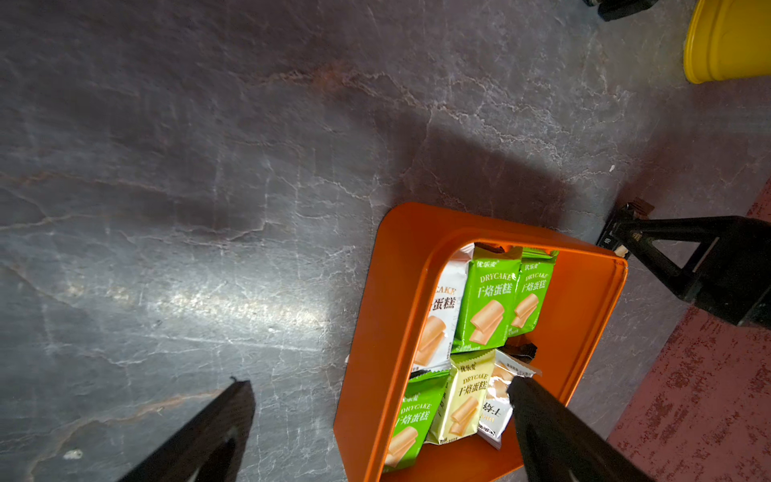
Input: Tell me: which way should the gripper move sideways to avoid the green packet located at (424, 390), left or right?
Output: left
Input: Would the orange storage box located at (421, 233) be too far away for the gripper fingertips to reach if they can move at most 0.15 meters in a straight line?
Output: No.
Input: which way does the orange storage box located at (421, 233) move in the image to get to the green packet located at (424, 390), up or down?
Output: down
